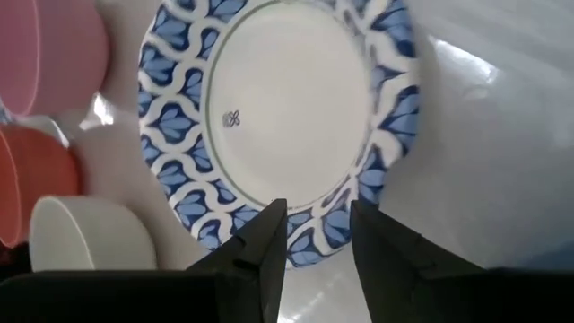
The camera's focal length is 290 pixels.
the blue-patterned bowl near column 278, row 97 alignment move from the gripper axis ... left: 1.9 cm, up: 2.8 cm
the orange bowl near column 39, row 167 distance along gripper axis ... 20.9 cm
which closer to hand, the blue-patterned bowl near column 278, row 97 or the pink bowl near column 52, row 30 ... the blue-patterned bowl
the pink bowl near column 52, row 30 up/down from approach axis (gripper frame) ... up: 7.4 cm
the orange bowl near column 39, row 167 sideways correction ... left: 30.1 cm
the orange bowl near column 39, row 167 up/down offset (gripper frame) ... down: 6.5 cm
